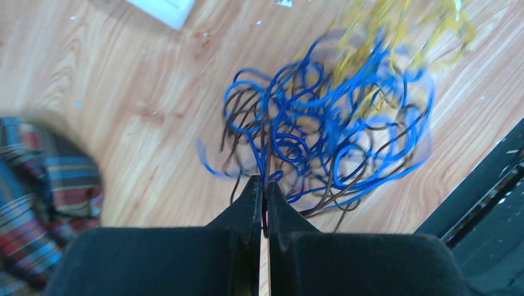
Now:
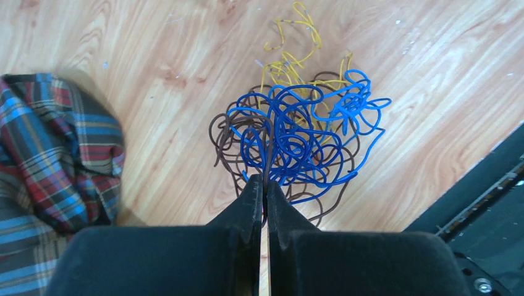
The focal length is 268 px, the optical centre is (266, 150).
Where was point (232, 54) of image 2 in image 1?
[209, 88]
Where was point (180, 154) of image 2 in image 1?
[162, 191]
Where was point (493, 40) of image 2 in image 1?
[464, 65]
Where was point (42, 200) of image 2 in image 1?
[13, 252]
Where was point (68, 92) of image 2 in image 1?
[38, 135]
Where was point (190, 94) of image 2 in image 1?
[169, 130]
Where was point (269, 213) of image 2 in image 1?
on the gripper
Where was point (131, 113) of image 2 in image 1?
[108, 152]
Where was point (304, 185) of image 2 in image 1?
hidden
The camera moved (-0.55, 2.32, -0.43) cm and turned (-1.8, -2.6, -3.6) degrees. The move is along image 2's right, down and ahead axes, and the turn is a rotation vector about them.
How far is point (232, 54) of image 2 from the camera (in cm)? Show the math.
In image 1: (209, 88)
Lens distortion: small
Without the rotation = (209, 88) rotated by (1.8, 2.6, 3.6) degrees = (225, 77)
Disparity in y = 77 - 54 = 23 px
Pixels from centre = 77 - 150 = -73 px
Depth = (focal length * move down - pixels from centre * move ahead) / disparity = (268 * 2.32 - (-73) * (-0.43)) / 23 = (621.76 - 31.39) / 23 = 590.37 / 23 = 25.7 cm
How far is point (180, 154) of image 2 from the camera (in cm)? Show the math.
In image 1: (162, 191)
Lens distortion: small
Without the rotation = (162, 191) rotated by (1.8, 2.6, 3.6) degrees = (174, 176)
Disparity in y = 176 - 154 = 22 px
Pixels from centre = 176 - 150 = 26 px
Depth = (focal length * move down - pixels from centre * move ahead) / disparity = (268 * 2.32 - 26 * (-0.43)) / 22 = (621.76 - (-11.18)) / 22 = 632.94 / 22 = 28.8 cm
